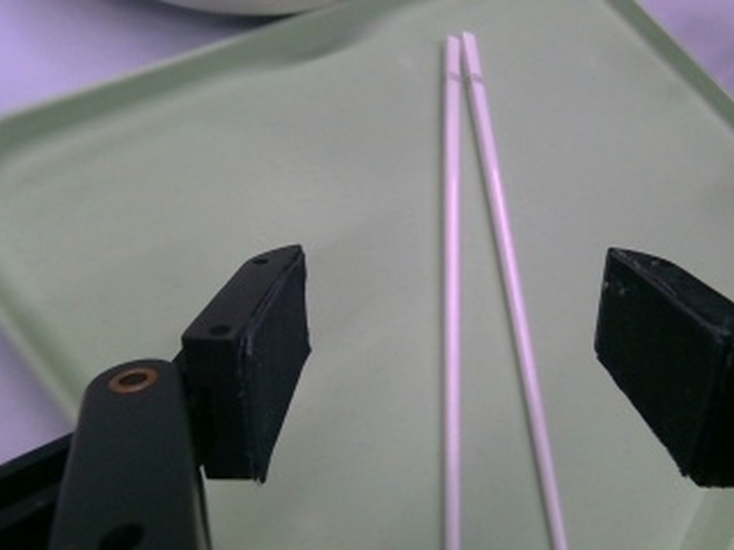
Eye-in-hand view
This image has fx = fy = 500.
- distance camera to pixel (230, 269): 17.0 cm
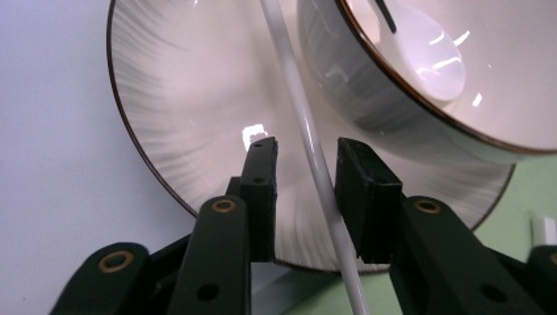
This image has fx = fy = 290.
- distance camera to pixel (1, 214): 10.7 cm
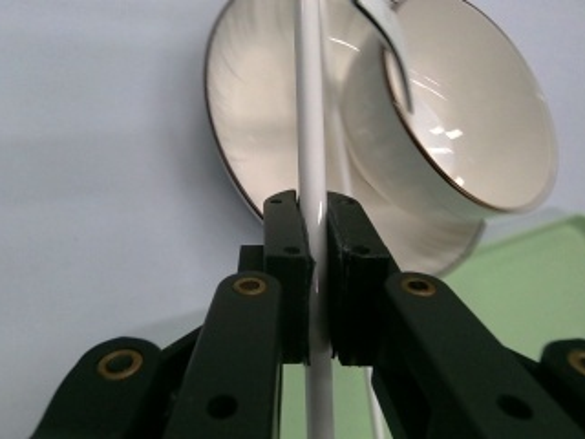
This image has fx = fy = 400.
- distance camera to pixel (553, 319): 28.2 cm
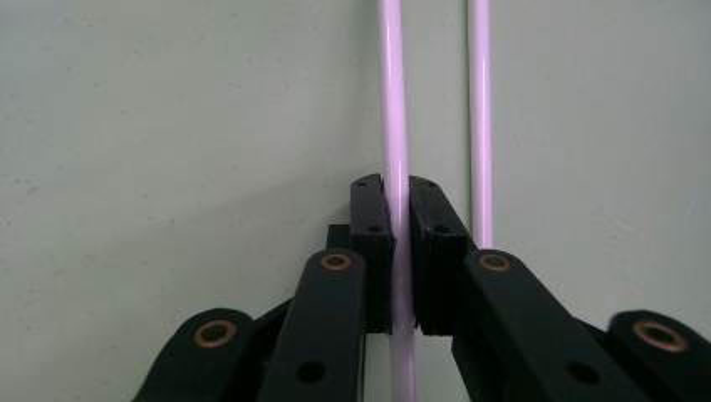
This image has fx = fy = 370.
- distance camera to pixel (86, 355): 8.2 cm
